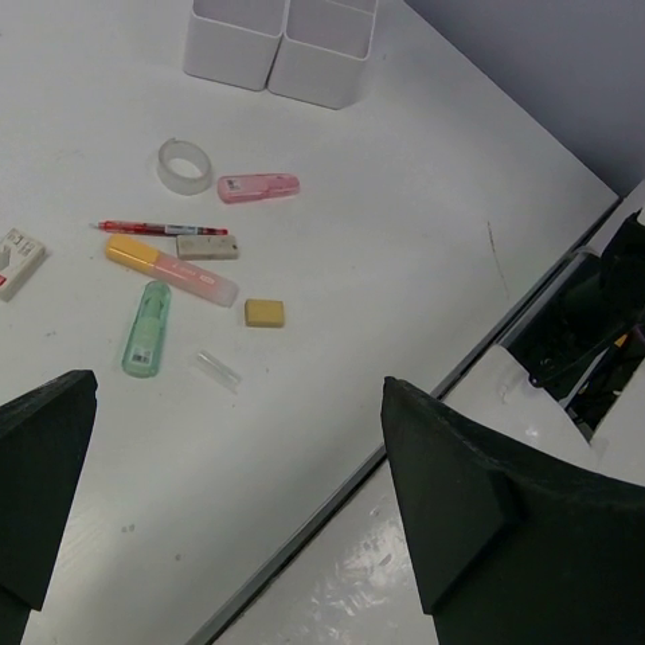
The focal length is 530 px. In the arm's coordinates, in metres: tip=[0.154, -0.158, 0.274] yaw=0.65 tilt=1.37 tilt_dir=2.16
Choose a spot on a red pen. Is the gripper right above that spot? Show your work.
Red pen: pixel (112, 227)
Where the gripper would land: (156, 515)
Offset right in the picture ≈ -0.061 m
Offset up in the picture ≈ 0.237 m
Picture right, in the arm's axes = (cos(yaw), sin(yaw)) = (cos(0.65), sin(0.65)) = (0.796, 0.605)
Picture up, in the arm's axes = (-sin(yaw), cos(yaw)) = (-0.605, 0.796)
Move = offset right · picture right + offset up · picture up = -0.061 · (0.796, 0.605) + 0.237 · (-0.605, 0.796) = (-0.192, 0.152) m
New position = tip + move = (0.154, -0.158) + (-0.192, 0.152) = (-0.038, -0.006) m
Length of the move = √((-0.192)² + 0.152²) = 0.245 m
Lined up (within 0.02 m)? 0.245 ≥ 0.02, so no
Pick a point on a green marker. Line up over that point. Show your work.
Green marker: pixel (141, 362)
Where the gripper would land: (156, 515)
Offset right in the picture ≈ -0.022 m
Offset up in the picture ≈ 0.111 m
Picture right, in the arm's axes = (cos(yaw), sin(yaw)) = (cos(0.65), sin(0.65)) = (0.796, 0.605)
Picture up, in the arm's axes = (-sin(yaw), cos(yaw)) = (-0.605, 0.796)
Move = offset right · picture right + offset up · picture up = -0.022 · (0.796, 0.605) + 0.111 · (-0.605, 0.796) = (-0.085, 0.075) m
New position = tip + move = (0.154, -0.158) + (-0.085, 0.075) = (0.069, -0.083) m
Length of the move = √((-0.085)² + 0.075²) = 0.113 m
Lined up to begin with (within 0.02 m)? 0.113 ≥ 0.02, so no
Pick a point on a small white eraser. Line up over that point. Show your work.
Small white eraser: pixel (2, 274)
Where the gripper would land: (156, 515)
Offset right in the picture ≈ -0.136 m
Offset up in the picture ≈ 0.170 m
Picture right, in the arm's axes = (cos(yaw), sin(yaw)) = (cos(0.65), sin(0.65)) = (0.796, 0.605)
Picture up, in the arm's axes = (-sin(yaw), cos(yaw)) = (-0.605, 0.796)
Move = offset right · picture right + offset up · picture up = -0.136 · (0.796, 0.605) + 0.170 · (-0.605, 0.796) = (-0.211, 0.053) m
New position = tip + move = (0.154, -0.158) + (-0.211, 0.053) = (-0.057, -0.105) m
Length of the move = √((-0.211)² + 0.053²) = 0.218 m
Lined up to begin with (within 0.02 m)? 0.218 ≥ 0.02, so no
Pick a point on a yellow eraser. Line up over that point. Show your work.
Yellow eraser: pixel (261, 312)
Where the gripper would land: (156, 515)
Offset right in the picture ≈ 0.074 m
Offset up in the picture ≈ 0.170 m
Picture right, in the arm's axes = (cos(yaw), sin(yaw)) = (cos(0.65), sin(0.65)) = (0.796, 0.605)
Picture up, in the arm's axes = (-sin(yaw), cos(yaw)) = (-0.605, 0.796)
Move = offset right · picture right + offset up · picture up = 0.074 · (0.796, 0.605) + 0.170 · (-0.605, 0.796) = (-0.044, 0.180) m
New position = tip + move = (0.154, -0.158) + (-0.044, 0.180) = (0.110, 0.022) m
Length of the move = √((-0.044)² + 0.180²) = 0.185 m
Lined up to begin with (within 0.02 m)? 0.185 ≥ 0.02, so no
